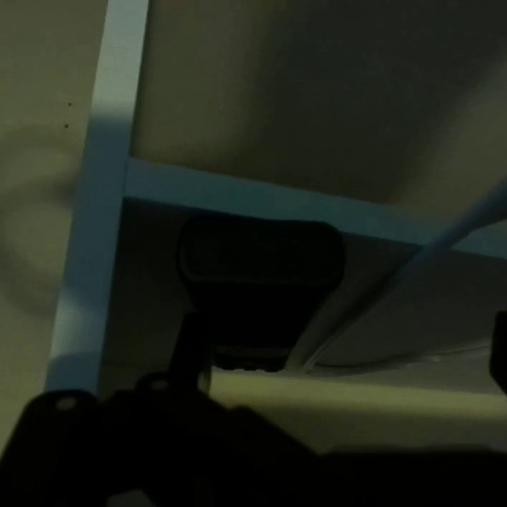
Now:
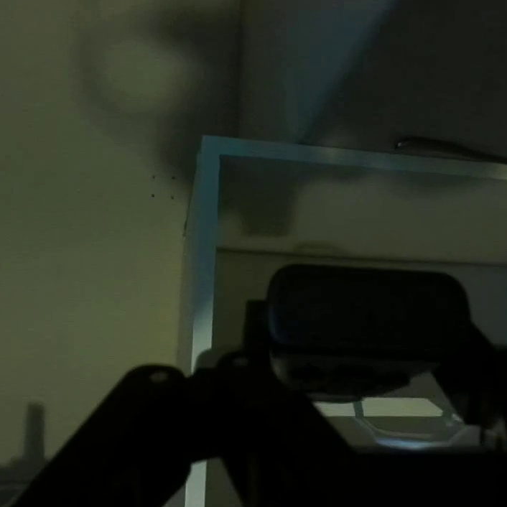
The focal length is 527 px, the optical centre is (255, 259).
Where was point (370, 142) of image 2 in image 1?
out of view
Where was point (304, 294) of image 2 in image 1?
moved
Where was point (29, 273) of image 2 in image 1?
out of view
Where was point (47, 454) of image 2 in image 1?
out of view
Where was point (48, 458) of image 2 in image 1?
out of view
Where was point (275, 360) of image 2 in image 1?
on the gripper
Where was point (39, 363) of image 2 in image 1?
out of view
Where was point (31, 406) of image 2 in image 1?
out of view
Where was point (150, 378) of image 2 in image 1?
on the gripper
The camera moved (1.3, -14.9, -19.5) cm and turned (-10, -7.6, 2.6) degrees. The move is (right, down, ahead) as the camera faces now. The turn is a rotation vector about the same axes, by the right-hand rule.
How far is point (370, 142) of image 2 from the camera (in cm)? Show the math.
Same point in image 1: out of view, so can't triangulate
Depth ≈ 38.0 cm
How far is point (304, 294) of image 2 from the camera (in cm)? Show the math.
Same point in image 1: it moved, so can't triangulate
Depth ≈ 13.3 cm
